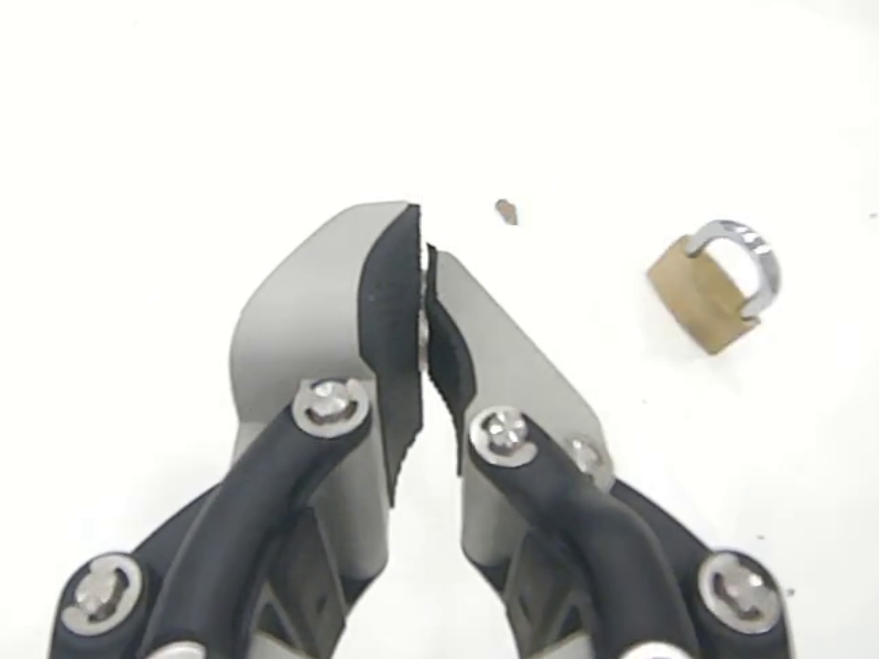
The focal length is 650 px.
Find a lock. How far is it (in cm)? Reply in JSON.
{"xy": [701, 311], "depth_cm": 25.7}
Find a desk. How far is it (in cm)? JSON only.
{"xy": [163, 18], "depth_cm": 32.3}
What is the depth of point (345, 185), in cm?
29.0
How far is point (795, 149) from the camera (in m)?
0.321
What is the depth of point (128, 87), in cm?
30.3
